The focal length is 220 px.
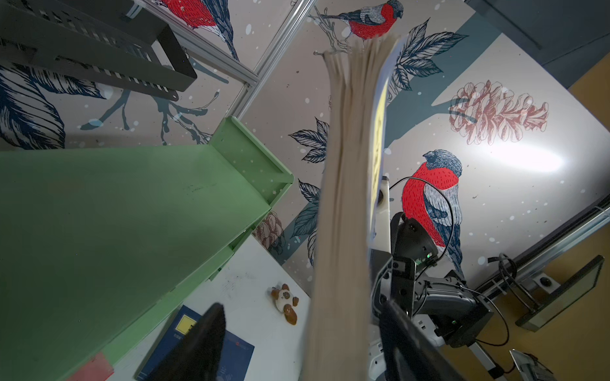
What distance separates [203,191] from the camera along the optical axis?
363 millimetres

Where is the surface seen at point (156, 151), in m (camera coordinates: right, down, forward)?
(-0.240, -0.060, 0.350)

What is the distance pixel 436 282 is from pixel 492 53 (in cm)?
58.8

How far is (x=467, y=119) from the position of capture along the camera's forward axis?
0.634 metres

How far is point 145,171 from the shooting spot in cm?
30.4

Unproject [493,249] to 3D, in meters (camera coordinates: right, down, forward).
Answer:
(0.588, 0.171, 0.698)

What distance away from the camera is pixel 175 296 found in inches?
14.59

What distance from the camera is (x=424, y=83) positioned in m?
0.646

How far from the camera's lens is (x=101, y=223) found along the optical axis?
21.6 cm

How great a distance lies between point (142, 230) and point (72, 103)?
397mm

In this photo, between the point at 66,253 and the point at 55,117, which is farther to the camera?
the point at 55,117

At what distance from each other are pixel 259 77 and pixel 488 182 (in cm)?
79.9

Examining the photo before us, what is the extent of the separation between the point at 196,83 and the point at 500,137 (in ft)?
2.881

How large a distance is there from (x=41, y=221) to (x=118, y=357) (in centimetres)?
19.2

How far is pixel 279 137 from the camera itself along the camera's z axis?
810 mm

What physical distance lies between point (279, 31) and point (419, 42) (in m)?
0.439

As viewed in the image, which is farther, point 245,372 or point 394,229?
point 245,372

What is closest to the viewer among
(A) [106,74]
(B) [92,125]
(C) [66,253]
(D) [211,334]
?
(D) [211,334]

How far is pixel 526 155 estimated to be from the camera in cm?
62.1

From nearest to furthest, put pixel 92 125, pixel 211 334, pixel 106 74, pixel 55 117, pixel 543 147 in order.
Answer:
pixel 211 334 → pixel 106 74 → pixel 55 117 → pixel 92 125 → pixel 543 147

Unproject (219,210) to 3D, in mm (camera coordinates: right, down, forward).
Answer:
(-140, 30, 358)

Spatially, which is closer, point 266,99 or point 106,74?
point 106,74

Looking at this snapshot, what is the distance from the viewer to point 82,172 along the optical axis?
0.239 m
